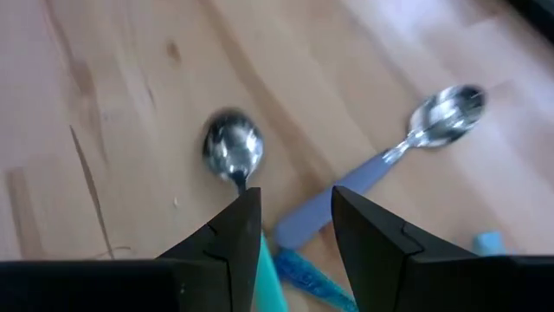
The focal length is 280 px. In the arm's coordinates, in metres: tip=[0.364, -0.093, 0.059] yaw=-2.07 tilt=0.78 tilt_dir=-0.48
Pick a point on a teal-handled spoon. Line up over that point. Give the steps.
Teal-handled spoon: at (231, 142)
Going straight down, the gripper lands at: (293, 233)
Error right in the image ≈ -0.041 m
Error up in the image ≈ 0.058 m
Image right, in the arm's axes = (cos(yaw), sin(yaw)) = (cos(-2.07), sin(-2.07)) = (-0.479, -0.878)
Image up, in the arm's axes = (-sin(yaw), cos(yaw)) = (0.878, -0.479)
Move = error right × image right + error up × image up = -0.041 × (-0.479, -0.878) + 0.058 × (0.878, -0.479) = (0.071, 0.008) m
Goal = tip + move = (0.364, -0.093) + (0.071, 0.008) = (0.435, -0.085) m
Distance to move = √(0.071² + 0.008²) = 0.071 m
Already lined up (within 0.02 m)? 0.071 ≥ 0.02, so no
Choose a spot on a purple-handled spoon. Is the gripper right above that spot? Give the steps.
Purple-handled spoon: at (450, 109)
Going straight down, the gripper lands at: (293, 233)
Error right in the image ≈ 0.118 m
Error up in the image ≈ 0.088 m
Image right, in the arm's axes = (cos(yaw), sin(yaw)) = (cos(-2.07), sin(-2.07)) = (-0.479, -0.878)
Image up, in the arm's axes = (-sin(yaw), cos(yaw)) = (0.878, -0.479)
Move = error right × image right + error up × image up = 0.118 × (-0.479, -0.878) + 0.088 × (0.878, -0.479) = (0.021, -0.146) m
Goal = tip + move = (0.364, -0.093) + (0.021, -0.146) = (0.385, -0.239) m
Distance to move = √(0.021² + (-0.146)²) = 0.148 m
Lined up (within 0.02 m)? 0.148 ≥ 0.02, so no
